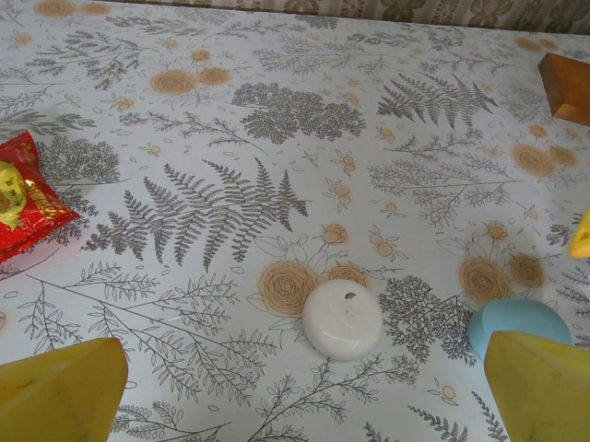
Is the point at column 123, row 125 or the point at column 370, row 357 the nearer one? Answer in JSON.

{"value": "point at column 370, row 357"}

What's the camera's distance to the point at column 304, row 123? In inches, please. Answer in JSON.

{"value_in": 13}

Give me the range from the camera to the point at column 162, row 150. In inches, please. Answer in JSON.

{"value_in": 12}

